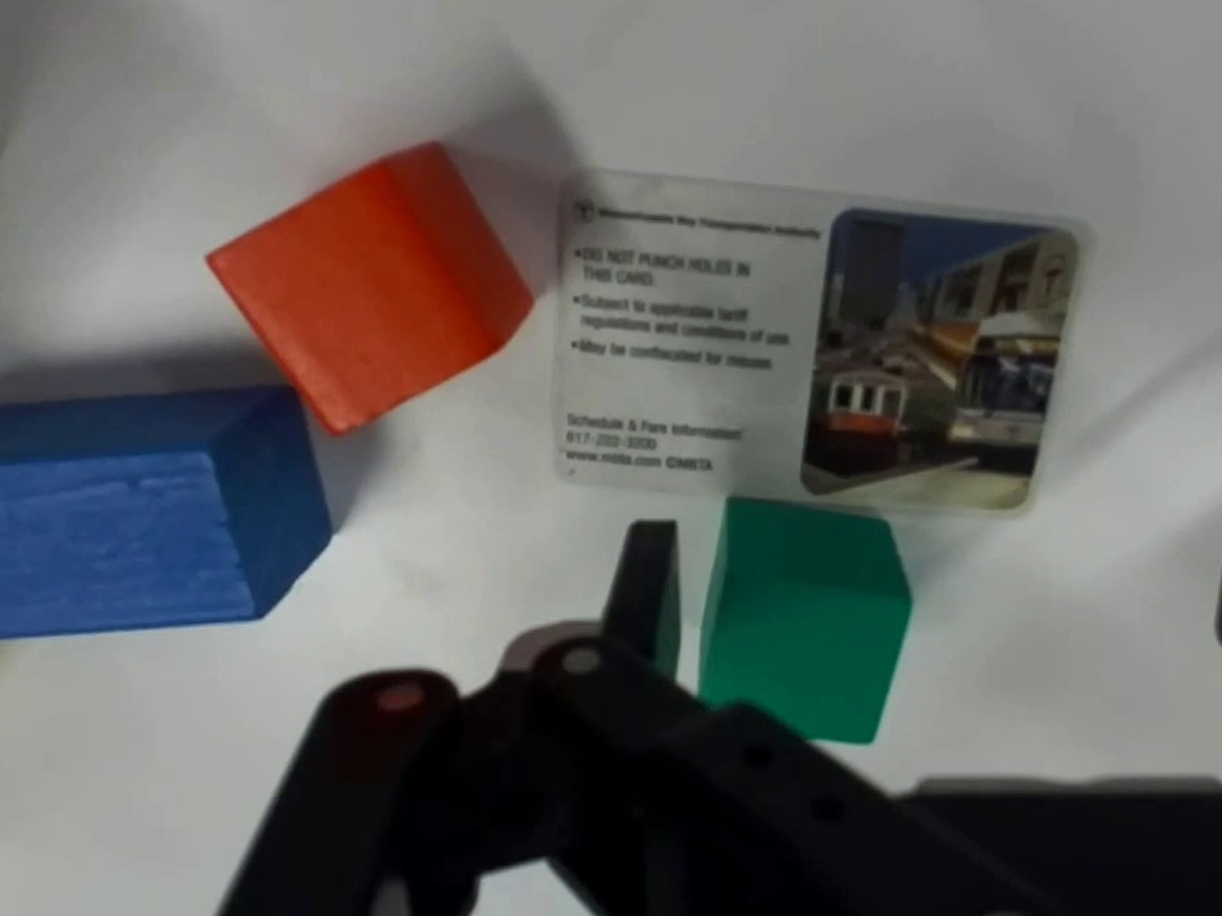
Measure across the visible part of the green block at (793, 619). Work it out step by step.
Actual size ≈ 3.1 cm
Endpoints: (707, 604), (901, 638)
Size in pixels = √((901 - 707)² + (638 - 604)²) = 197 px
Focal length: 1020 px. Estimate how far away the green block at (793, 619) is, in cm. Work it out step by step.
Depth = focal length × actual size / size in pixels = 1020 × 3.1 / 197 = 16.1 cm
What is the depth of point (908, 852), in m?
0.076
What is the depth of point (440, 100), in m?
0.154
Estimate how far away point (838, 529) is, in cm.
17.4
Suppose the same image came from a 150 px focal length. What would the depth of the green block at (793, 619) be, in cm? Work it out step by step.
Depth = focal length × actual size / size in pixels = 150 × 3.1 / 197 = 2.4 cm
